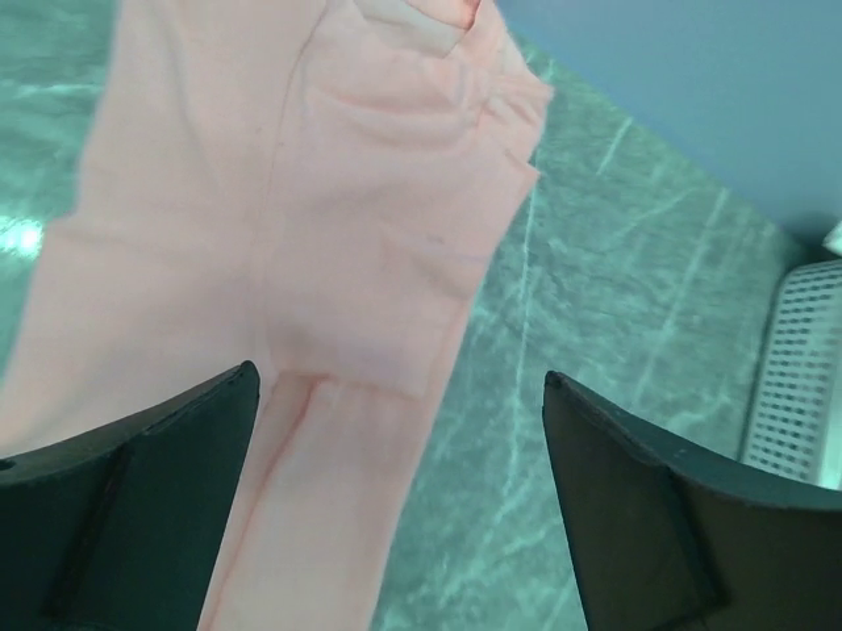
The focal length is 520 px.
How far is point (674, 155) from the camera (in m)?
0.453
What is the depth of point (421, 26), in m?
0.322
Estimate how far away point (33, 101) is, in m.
0.229
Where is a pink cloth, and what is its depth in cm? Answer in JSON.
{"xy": [305, 174], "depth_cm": 29.2}
